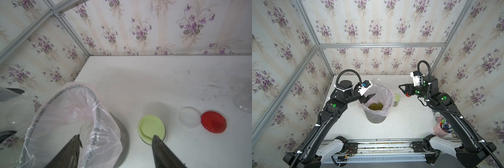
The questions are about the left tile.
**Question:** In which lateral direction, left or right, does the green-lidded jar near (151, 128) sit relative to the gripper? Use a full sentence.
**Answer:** Compared with the jaws, the green-lidded jar near (151, 128) is off to the right.

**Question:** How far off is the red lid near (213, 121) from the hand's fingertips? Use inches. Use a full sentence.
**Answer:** The straight-line distance between the gripper tips and the red lid near (213, 121) is 15.6 in.

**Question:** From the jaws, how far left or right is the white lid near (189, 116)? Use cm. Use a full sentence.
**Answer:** With respect to the gripper tips, the lateral displacement of the white lid near (189, 116) is 26.8 cm right.

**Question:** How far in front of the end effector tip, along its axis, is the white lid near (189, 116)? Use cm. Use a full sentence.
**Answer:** In the gripper's forward direction, the gap from the tips to the white lid near (189, 116) measures 20.7 cm.

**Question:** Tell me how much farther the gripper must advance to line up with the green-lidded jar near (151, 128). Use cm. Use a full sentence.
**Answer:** The axial distance from the jaws to the green-lidded jar near (151, 128) is 15.1 cm.

